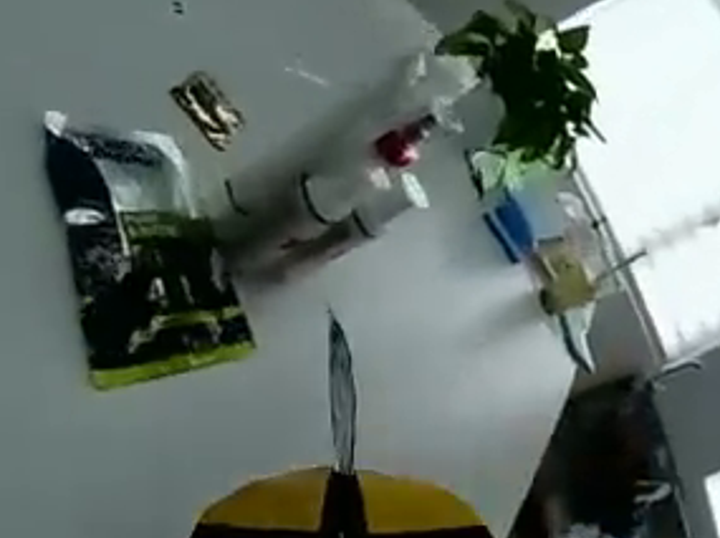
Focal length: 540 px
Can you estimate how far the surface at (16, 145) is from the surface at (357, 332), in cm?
~29.7 centimeters
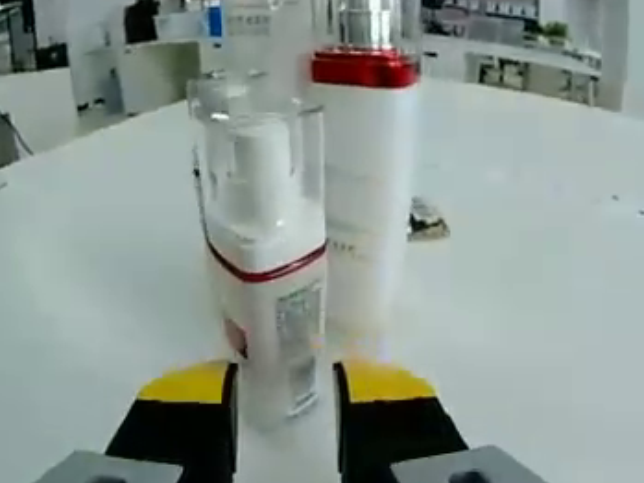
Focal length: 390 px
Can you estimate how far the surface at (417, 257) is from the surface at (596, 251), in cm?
~16.8 centimeters
